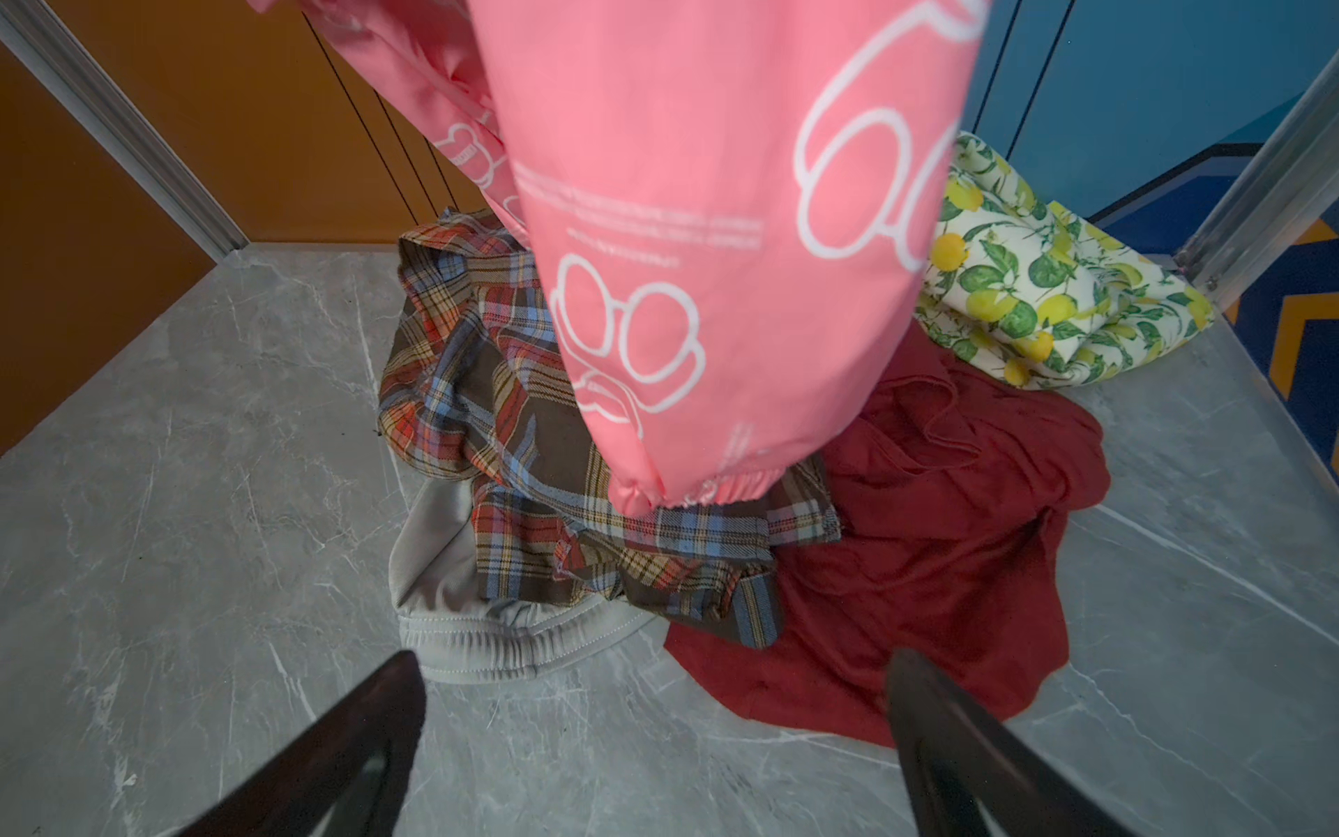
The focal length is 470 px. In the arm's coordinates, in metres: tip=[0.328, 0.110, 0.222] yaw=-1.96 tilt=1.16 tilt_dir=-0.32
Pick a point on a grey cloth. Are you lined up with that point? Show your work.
Grey cloth: at (476, 640)
Going straight down, the gripper lands at: (707, 763)
Offset right in the picture: about -0.130 m
Offset up in the picture: about 0.056 m
Picture right, in the arm's axes = (cos(yaw), sin(yaw)) = (cos(-1.96), sin(-1.96)) = (-0.379, -0.925)
Picture up, in the arm's axes = (-sin(yaw), cos(yaw)) = (0.925, -0.379)
Move = offset right * picture right + offset up * picture up = -0.130 * (-0.379, -0.925) + 0.056 * (0.925, -0.379) = (0.101, 0.099) m
Goal = tip + move = (0.328, 0.110) + (0.101, 0.099) = (0.429, 0.209) m
Length of the move = sqrt(0.101^2 + 0.099^2) = 0.141 m
Lined up (within 0.02 m)? 0.141 >= 0.02, so no
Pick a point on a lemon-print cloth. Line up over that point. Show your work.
Lemon-print cloth: at (1043, 300)
Going straight down, the gripper lands at: (707, 763)
Offset right in the picture: about 0.226 m
Offset up in the picture: about 0.204 m
Picture right, in the arm's axes = (cos(yaw), sin(yaw)) = (cos(-1.96), sin(-1.96)) = (-0.379, -0.925)
Picture up, in the arm's axes = (-sin(yaw), cos(yaw)) = (0.925, -0.379)
Move = offset right * picture right + offset up * picture up = 0.226 * (-0.379, -0.925) + 0.204 * (0.925, -0.379) = (0.103, -0.286) m
Goal = tip + move = (0.328, 0.110) + (0.103, -0.286) = (0.431, -0.176) m
Length of the move = sqrt(0.103^2 + (-0.286)^2) = 0.304 m
Already lined up (within 0.02 m)? 0.304 >= 0.02, so no
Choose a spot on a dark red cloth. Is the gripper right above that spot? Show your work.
Dark red cloth: at (964, 460)
Going straight down, the gripper lands at: (707, 763)
Offset right in the picture: about 0.166 m
Offset up in the picture: about 0.131 m
Picture right, in the arm's axes = (cos(yaw), sin(yaw)) = (cos(-1.96), sin(-1.96)) = (-0.379, -0.925)
Picture up, in the arm's axes = (-sin(yaw), cos(yaw)) = (0.925, -0.379)
Move = offset right * picture right + offset up * picture up = 0.166 * (-0.379, -0.925) + 0.131 * (0.925, -0.379) = (0.058, -0.203) m
Goal = tip + move = (0.328, 0.110) + (0.058, -0.203) = (0.386, -0.093) m
Length of the move = sqrt(0.058^2 + (-0.203)^2) = 0.211 m
Lined up (within 0.02 m)? 0.211 >= 0.02, so no
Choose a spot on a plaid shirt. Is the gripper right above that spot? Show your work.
Plaid shirt: at (481, 416)
Going straight down, the gripper lands at: (707, 763)
Offset right in the picture: about -0.139 m
Offset up in the picture: about 0.183 m
Picture right, in the arm's axes = (cos(yaw), sin(yaw)) = (cos(-1.96), sin(-1.96)) = (-0.379, -0.925)
Picture up, in the arm's axes = (-sin(yaw), cos(yaw)) = (0.925, -0.379)
Move = offset right * picture right + offset up * picture up = -0.139 * (-0.379, -0.925) + 0.183 * (0.925, -0.379) = (0.222, 0.059) m
Goal = tip + move = (0.328, 0.110) + (0.222, 0.059) = (0.550, 0.169) m
Length of the move = sqrt(0.222^2 + 0.059^2) = 0.230 m
Lined up (within 0.02 m)? 0.230 >= 0.02, so no
